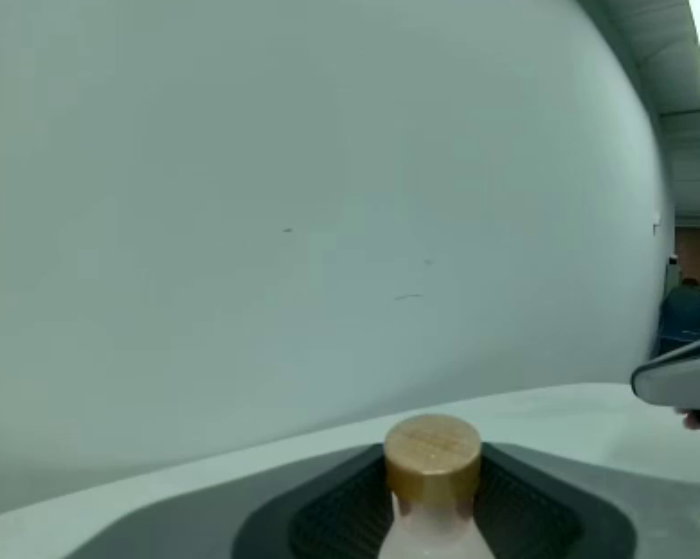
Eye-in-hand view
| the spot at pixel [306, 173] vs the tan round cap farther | the spot at pixel [306, 173] |
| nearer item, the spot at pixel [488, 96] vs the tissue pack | tissue pack not found |
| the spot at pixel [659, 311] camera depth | 1.39m |
